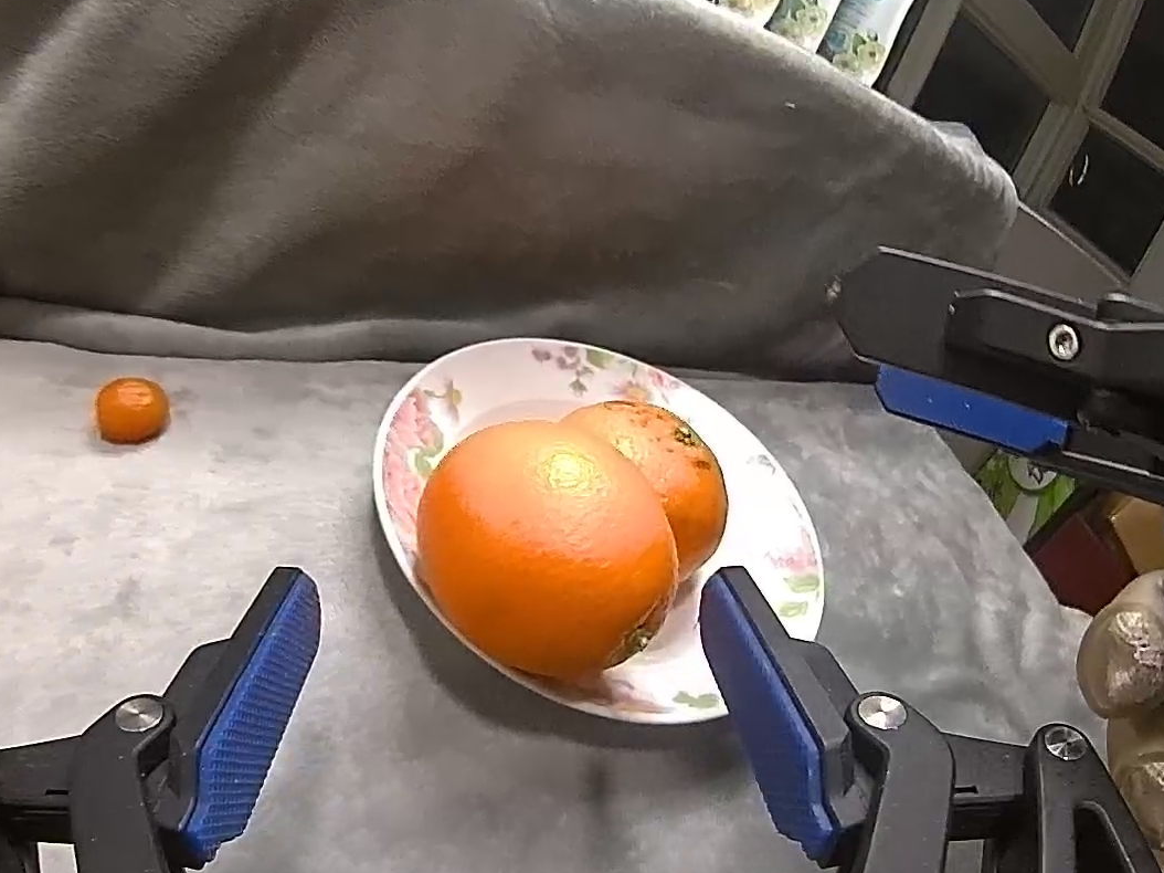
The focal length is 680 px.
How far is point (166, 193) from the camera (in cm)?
24.0
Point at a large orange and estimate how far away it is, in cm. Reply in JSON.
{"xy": [545, 535], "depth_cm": 15.5}
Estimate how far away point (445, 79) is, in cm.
23.7
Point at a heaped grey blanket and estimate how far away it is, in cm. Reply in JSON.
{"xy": [268, 91], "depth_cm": 22.8}
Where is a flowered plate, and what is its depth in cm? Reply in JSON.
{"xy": [501, 380], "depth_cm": 28.8}
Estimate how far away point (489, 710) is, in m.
0.20
